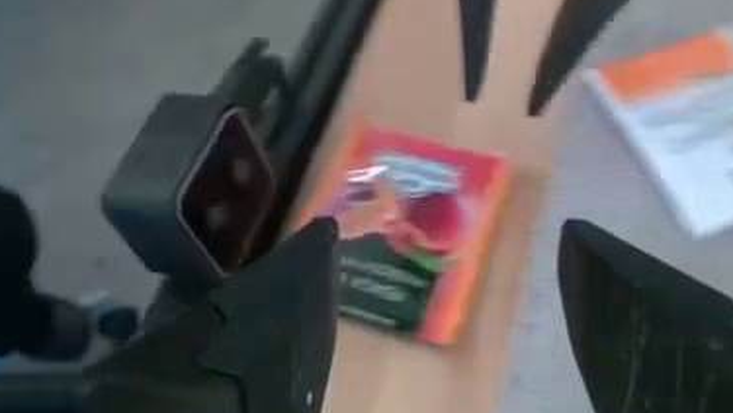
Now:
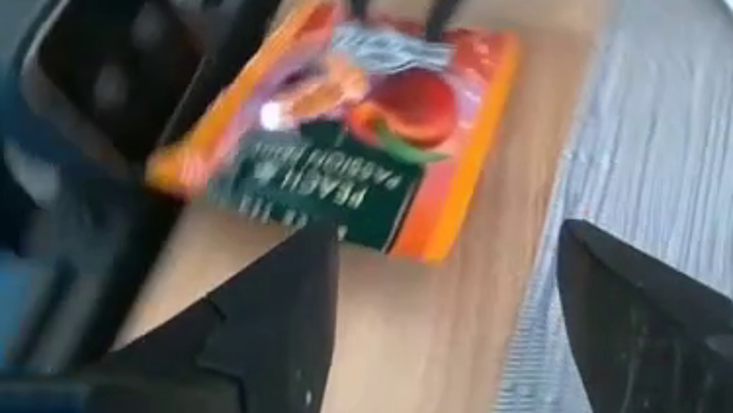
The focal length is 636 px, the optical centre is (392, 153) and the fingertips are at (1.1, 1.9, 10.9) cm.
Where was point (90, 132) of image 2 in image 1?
[203, 251]
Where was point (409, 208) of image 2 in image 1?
[430, 304]
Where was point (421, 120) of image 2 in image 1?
[438, 235]
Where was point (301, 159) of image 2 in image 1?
[358, 267]
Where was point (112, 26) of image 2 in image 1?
[224, 172]
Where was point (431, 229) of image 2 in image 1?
[445, 320]
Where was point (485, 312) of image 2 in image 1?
[483, 376]
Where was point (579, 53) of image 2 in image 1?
[539, 186]
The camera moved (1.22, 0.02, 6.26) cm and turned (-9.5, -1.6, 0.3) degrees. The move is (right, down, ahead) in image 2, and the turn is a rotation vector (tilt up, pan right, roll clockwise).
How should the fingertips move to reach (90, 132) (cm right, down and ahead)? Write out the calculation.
Same point in image 1: (203, 251)
Lens distortion: small
Corrected for the turn = (203, 251) rotated by (9.5, 1.6, -0.3) degrees = (225, 145)
Disparity in x = 225 - 90 = 135 px
Pixels from centre = 225 - 392 = -167 px
Depth = (focal length · move right - pixels from centre · move ahead) / disparity = (636 · 1.22 - (-167) · 6.26) / 135 = (775.92 - (-1045.42)) / 135 = 1821.34 / 135 = 13.5 cm
Right of the camera = (x - centre x) · depth / focal length = (90 - 392) · 13.5 / 636 = -6.4 cm
Down from the camera = (y - centre y) · depth / focal length = (132 - 153) · 13.5 / 636 = -0.4 cm
Offset = (right, down, depth) - fingertips = (-6.4, -0.4, 13.5) - (1.1, 1.9, 10.9) = (-7.5, -2.3, 2.6) cm
Between the fingers? no
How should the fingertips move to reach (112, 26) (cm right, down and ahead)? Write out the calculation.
Same point in image 1: (224, 172)
Lens distortion: small
Corrected for the turn = (224, 172) rotated by (9.5, 1.6, -0.3) degrees = (241, 67)
Disparity in x = 241 - 112 = 129 px
Pixels from centre = 241 - 392 = -151 px
Depth = (focal length · move right - pixels from centre · move ahead) / disparity = (636 · 1.22 - (-151) · 6.26) / 129 = (775.92 - (-945.26)) / 129 = 1721.18 / 129 = 13.3 cm
Right of the camera = (x - centre x) · depth / focal length = (112 - 392) · 13.3 / 636 = -5.9 cm
Down from the camera = (y - centre y) · depth / focal length = (26 - 153) · 13.3 / 636 = -2.7 cm
Offset = (right, down, depth) - fingertips = (-5.9, -2.7, 13.3) - (1.1, 1.9, 10.9) = (-7.0, -4.6, 2.4) cm
Between the fingers? no
